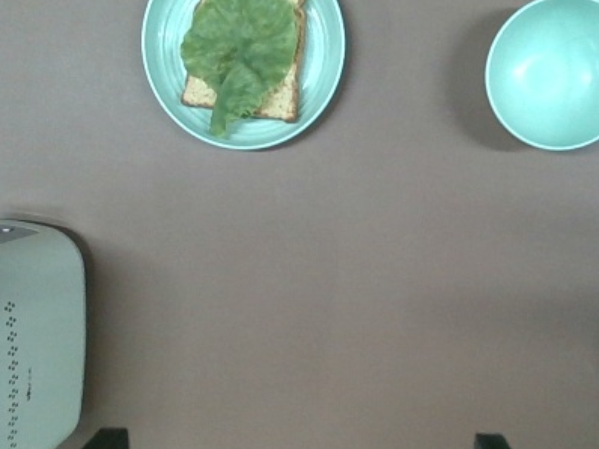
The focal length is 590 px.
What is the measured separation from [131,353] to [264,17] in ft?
1.270

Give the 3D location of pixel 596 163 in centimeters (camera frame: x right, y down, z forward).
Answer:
(29.5, -6.1, 56.0)

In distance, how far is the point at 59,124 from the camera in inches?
25.03

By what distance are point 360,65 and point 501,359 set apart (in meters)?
0.338

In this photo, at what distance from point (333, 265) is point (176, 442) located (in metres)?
0.276

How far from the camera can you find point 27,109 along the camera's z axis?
639mm

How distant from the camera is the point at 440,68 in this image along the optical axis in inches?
22.49

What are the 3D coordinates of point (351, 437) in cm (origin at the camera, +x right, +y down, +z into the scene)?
(5.8, 23.6, 63.6)

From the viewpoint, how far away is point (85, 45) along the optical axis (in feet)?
2.034

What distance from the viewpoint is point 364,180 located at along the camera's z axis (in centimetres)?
59.7

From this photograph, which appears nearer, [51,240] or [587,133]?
[587,133]

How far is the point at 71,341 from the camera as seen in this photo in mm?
618

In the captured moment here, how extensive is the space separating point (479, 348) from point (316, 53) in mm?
346

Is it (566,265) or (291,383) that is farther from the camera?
(291,383)

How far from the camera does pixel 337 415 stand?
63.5 cm

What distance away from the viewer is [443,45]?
568 mm

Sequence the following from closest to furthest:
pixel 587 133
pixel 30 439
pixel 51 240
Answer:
pixel 587 133 < pixel 30 439 < pixel 51 240

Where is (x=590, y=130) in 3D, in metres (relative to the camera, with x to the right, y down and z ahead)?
(0.267, -0.086, 0.518)

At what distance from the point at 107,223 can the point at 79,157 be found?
7.6 cm

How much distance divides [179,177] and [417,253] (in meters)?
0.262

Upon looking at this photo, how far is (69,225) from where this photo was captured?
0.650 meters

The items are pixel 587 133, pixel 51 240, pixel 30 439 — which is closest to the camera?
pixel 587 133
